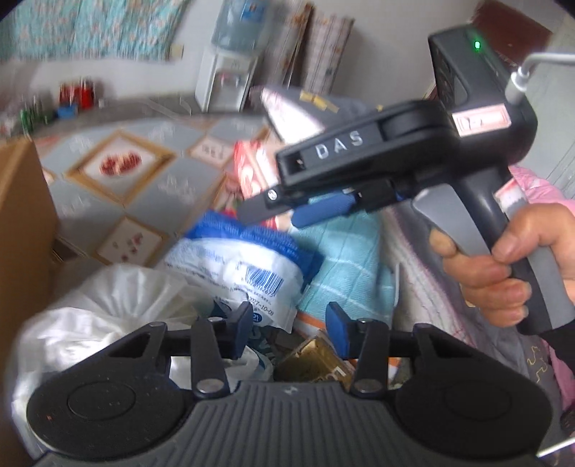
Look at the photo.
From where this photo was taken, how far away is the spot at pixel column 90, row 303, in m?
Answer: 0.130 metres
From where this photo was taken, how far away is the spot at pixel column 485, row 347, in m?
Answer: 0.256 metres
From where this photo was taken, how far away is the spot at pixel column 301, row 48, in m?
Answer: 1.344 metres
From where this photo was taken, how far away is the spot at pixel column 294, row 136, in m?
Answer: 0.399 metres
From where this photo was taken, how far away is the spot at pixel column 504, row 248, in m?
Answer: 0.113 metres
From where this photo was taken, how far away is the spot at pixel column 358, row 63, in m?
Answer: 1.650 metres
